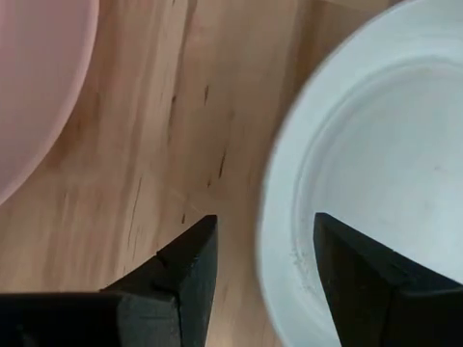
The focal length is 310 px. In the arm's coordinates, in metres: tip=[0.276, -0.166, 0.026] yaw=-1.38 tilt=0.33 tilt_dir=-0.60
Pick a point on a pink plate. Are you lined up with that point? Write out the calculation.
Pink plate: at (7, 47)
Going straight down, the gripper lands at: (242, 207)
Offset right in the picture ≈ -0.084 m
Offset up in the picture ≈ 0.060 m
Picture right, in the arm's axes = (cos(yaw), sin(yaw)) = (cos(-1.38), sin(-1.38)) = (0.190, -0.982)
Picture up, in the arm's axes = (-sin(yaw), cos(yaw)) = (0.982, 0.190)
Move = offset right · picture right + offset up · picture up = -0.084 · (0.190, -0.982) + 0.060 · (0.982, 0.190) = (0.043, 0.094) m
Goal = tip + move = (0.276, -0.166) + (0.043, 0.094) = (0.319, -0.072) m
Distance to move = √(0.043² + 0.094²) = 0.103 m
Lined up (within 0.02 m)? 0.103 ≥ 0.02, so no
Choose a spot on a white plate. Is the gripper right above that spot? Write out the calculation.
White plate: at (406, 154)
Going straight down, the gripper lands at: (242, 207)
Offset right in the picture ≈ 0.076 m
Offset up in the picture ≈ 0.023 m
Picture right, in the arm's axes = (cos(yaw), sin(yaw)) = (cos(-1.38), sin(-1.38)) = (0.190, -0.982)
Picture up, in the arm's axes = (-sin(yaw), cos(yaw)) = (0.982, 0.190)
Move = offset right · picture right + offset up · picture up = 0.076 · (0.190, -0.982) + 0.023 · (0.982, 0.190) = (0.037, -0.070) m
Goal = tip + move = (0.276, -0.166) + (0.037, -0.070) = (0.313, -0.236) m
Distance to move = √(0.037² + (-0.070)²) = 0.079 m
Lined up (within 0.02 m)? 0.079 ≥ 0.02, so no
